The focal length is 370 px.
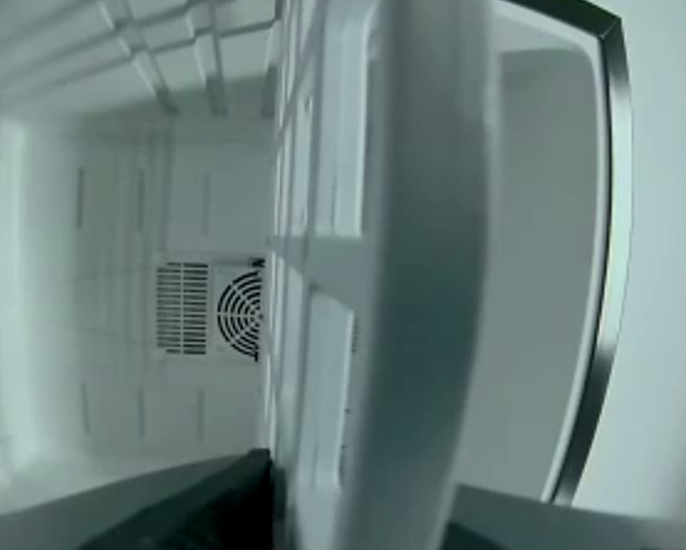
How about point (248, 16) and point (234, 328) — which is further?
point (234, 328)

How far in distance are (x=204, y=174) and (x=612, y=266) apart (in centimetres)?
30.7

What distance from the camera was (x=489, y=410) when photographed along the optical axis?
0.769 feet

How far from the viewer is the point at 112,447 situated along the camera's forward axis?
0.32 meters

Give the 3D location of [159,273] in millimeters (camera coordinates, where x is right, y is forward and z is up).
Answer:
(-166, 314, 1)

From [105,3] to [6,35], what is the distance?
0.225ft

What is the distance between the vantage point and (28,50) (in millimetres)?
146

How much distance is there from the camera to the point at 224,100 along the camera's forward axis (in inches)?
10.13

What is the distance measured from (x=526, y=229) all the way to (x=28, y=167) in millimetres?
411

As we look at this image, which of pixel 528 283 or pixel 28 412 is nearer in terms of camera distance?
pixel 528 283

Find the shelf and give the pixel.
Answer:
(387, 125)

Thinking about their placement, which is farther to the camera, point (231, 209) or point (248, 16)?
point (231, 209)

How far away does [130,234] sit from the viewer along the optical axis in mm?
303

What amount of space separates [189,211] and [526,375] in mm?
289

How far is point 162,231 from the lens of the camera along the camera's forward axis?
12.18 inches

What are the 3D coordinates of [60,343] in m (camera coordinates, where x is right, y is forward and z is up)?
(-0.271, 0.297, -0.069)

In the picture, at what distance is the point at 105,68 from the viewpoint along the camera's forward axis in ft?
0.61

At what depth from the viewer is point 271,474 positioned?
0.10 metres
